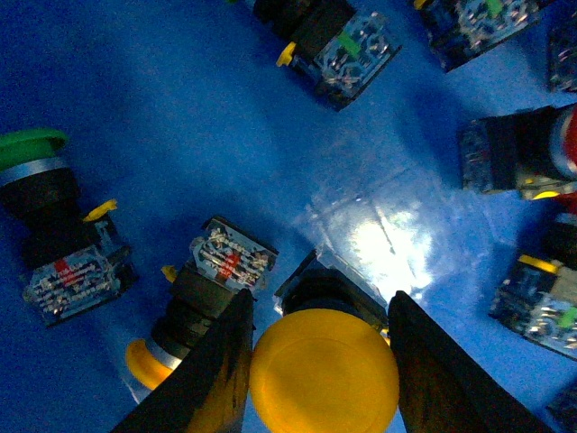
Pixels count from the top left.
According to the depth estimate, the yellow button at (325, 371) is 0.084 meters from the camera.
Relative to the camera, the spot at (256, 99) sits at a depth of 0.176 meters.
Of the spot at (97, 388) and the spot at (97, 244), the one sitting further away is the spot at (97, 388).
